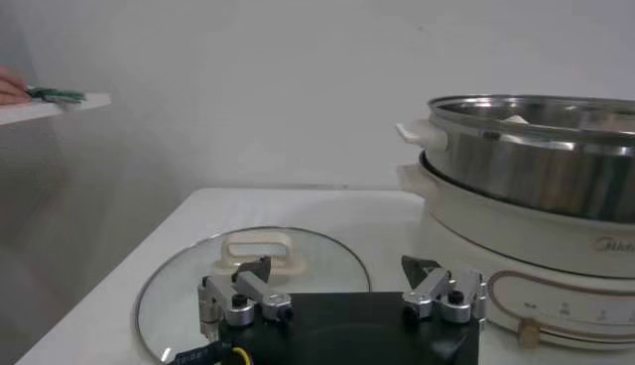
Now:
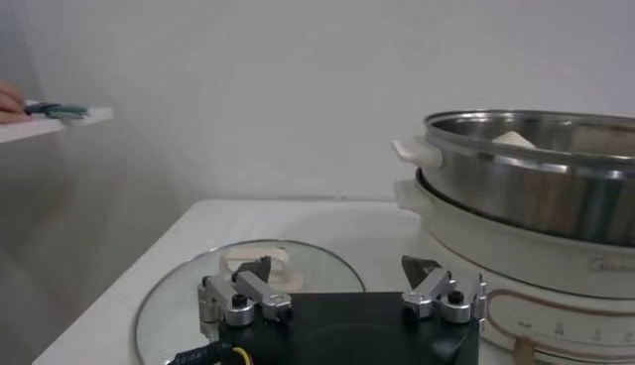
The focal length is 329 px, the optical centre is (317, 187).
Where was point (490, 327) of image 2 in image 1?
[495, 308]
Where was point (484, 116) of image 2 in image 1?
[488, 101]
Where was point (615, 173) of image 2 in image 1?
[623, 149]
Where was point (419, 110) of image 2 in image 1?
[421, 97]
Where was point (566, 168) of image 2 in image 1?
[573, 145]
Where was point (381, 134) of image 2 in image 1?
[382, 121]
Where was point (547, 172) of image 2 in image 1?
[554, 149]
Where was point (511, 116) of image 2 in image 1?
[515, 101]
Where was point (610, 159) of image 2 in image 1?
[619, 134]
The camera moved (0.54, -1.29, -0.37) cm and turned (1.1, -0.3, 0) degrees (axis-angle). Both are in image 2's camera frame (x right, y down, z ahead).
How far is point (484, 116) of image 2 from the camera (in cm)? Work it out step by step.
Same point in image 1: (488, 101)
Lens distortion: small
Without the rotation = (488, 101) rotated by (-1.1, 0.3, 0) degrees = (489, 107)
Disparity in y = 107 - 116 = -9 px, too small to triangulate
Depth by eye ≈ 47.8 cm
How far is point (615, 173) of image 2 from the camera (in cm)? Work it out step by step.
Same point in image 1: (623, 149)
Lens distortion: small
Without the rotation = (623, 149) rotated by (-1.1, 0.3, 0) degrees = (626, 155)
Disparity in y = 155 - 173 = -18 px
Pixels from centre = 155 - 187 = -32 px
Depth = (focal length · move down - pixels from centre · move ahead) / disparity = (329 · (-1.29) - (-32) · (-0.37)) / (-18) = (-424.41 - 11.84) / (-18) = -436.25 / (-18) = 24.2 cm
